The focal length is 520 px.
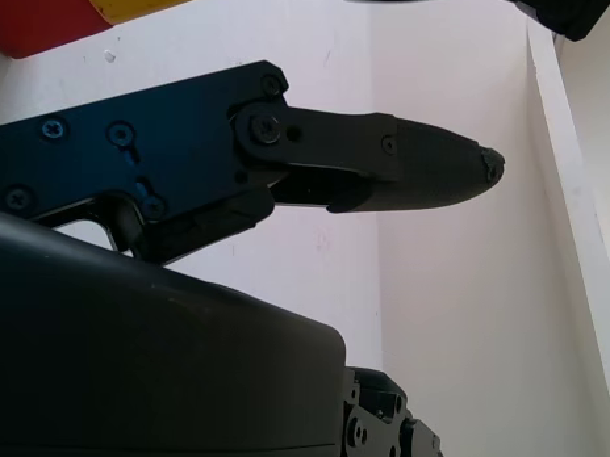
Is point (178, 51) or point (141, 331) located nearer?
point (141, 331)

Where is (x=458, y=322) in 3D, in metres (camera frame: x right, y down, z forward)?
(0.200, 0.122, 0.681)

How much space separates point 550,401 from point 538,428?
0.04 meters

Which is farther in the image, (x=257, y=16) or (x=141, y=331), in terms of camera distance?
(x=257, y=16)

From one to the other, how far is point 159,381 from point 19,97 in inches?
6.19

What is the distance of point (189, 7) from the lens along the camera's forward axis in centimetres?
30.4

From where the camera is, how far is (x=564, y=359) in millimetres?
629

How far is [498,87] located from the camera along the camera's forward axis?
81.8 cm

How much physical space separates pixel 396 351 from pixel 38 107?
1.898ft

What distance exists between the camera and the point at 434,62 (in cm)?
86.4

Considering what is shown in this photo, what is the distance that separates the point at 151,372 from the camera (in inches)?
2.49

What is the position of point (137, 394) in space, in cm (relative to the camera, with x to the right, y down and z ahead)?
(-2.0, 2.0, 6.2)

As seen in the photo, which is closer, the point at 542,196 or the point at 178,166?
the point at 178,166

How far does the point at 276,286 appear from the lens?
1.264ft

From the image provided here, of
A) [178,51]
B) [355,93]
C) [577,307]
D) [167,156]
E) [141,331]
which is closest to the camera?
[141,331]

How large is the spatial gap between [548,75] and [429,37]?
10.50 inches

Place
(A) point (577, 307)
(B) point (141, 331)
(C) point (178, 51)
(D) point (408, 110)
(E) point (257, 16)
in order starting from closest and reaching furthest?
(B) point (141, 331) → (C) point (178, 51) → (E) point (257, 16) → (A) point (577, 307) → (D) point (408, 110)

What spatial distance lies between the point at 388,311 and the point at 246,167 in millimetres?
635

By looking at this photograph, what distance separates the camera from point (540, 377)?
62.9 cm

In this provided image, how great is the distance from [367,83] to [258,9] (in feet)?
1.27

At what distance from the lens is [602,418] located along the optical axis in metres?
0.54

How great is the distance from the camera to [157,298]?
6.5 cm

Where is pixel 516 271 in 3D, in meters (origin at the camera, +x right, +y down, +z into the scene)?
(0.279, 0.056, 0.687)
